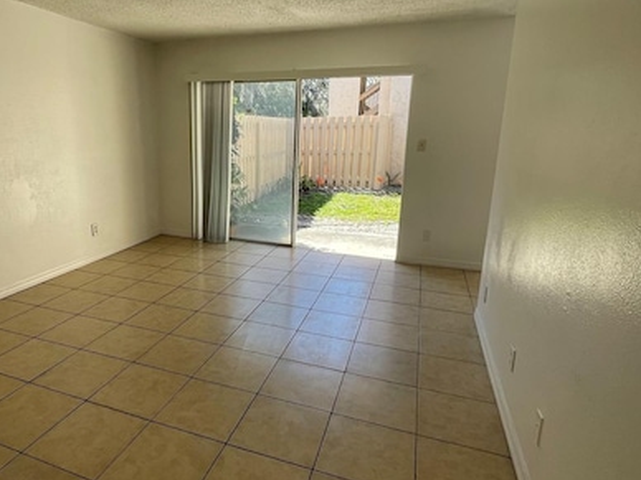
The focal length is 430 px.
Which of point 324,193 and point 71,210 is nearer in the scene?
point 71,210

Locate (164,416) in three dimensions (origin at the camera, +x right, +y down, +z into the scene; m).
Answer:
(-0.74, 0.83, 1.97)

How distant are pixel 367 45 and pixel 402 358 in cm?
289

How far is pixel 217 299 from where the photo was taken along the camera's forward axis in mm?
3343

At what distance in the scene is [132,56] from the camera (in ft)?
14.0

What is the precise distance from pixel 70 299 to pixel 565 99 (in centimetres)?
333

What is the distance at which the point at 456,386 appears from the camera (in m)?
2.46

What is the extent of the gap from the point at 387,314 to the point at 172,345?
1567 millimetres

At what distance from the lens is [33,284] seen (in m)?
3.35

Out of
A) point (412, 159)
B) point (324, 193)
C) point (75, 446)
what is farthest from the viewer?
point (324, 193)

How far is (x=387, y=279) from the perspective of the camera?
13.3 ft

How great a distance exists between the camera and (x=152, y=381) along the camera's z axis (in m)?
2.22

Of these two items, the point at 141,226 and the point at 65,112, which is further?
the point at 141,226

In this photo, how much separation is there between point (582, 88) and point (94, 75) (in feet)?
12.6

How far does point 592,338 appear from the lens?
131cm

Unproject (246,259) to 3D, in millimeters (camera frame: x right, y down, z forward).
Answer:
(-781, 202, 4399)

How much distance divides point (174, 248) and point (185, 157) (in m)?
1.08

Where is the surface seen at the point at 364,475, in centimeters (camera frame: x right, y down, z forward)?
(16, 93, 178)

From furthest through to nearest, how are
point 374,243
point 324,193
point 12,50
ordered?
1. point 324,193
2. point 374,243
3. point 12,50

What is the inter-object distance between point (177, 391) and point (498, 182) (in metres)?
2.35

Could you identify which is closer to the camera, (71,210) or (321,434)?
(321,434)

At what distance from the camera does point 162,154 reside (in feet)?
16.1

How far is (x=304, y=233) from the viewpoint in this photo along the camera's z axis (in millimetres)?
5505
